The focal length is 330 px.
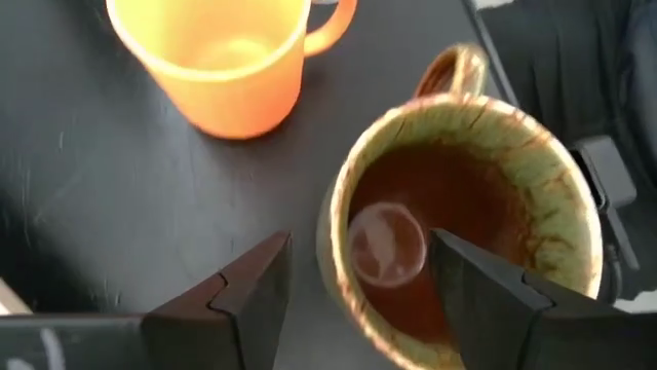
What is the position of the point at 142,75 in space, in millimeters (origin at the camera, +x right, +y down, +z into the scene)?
(-131, -79, 229)

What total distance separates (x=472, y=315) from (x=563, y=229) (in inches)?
3.22

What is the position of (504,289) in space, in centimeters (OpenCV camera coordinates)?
(3.5, 2.0, 6.6)

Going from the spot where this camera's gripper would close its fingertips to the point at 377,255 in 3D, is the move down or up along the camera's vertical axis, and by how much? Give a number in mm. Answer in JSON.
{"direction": "down", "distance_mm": 22}

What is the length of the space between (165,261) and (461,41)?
0.892 ft

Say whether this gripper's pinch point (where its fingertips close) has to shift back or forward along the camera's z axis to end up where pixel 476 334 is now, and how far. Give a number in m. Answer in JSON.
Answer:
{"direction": "back", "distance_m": 0.033}

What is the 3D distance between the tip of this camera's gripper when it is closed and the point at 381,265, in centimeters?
10.2

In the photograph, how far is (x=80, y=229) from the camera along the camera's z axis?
20.3cm

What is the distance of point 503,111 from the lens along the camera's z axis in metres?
0.126

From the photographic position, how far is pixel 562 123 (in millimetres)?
556

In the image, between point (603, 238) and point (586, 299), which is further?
point (603, 238)

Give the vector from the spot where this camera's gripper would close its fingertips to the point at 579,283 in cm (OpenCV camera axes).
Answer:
(8.3, 1.6, 1.3)

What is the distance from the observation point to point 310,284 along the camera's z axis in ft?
0.704

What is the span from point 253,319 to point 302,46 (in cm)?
13.5

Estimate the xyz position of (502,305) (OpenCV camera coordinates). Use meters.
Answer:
(0.035, 0.024, 0.067)

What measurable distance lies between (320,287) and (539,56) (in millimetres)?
568

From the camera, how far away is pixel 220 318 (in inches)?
2.12

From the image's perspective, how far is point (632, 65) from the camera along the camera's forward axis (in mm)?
509

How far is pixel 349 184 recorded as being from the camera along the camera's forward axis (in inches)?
4.76

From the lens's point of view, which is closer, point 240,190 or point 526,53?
point 240,190

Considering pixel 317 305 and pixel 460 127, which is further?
pixel 317 305

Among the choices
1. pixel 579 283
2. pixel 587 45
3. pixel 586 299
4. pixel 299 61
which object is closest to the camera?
pixel 586 299

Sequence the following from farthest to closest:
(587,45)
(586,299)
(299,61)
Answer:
(587,45)
(299,61)
(586,299)

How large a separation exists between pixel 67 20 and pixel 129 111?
0.269ft

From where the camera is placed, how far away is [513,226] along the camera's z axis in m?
0.156

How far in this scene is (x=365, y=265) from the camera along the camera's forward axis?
0.669 feet
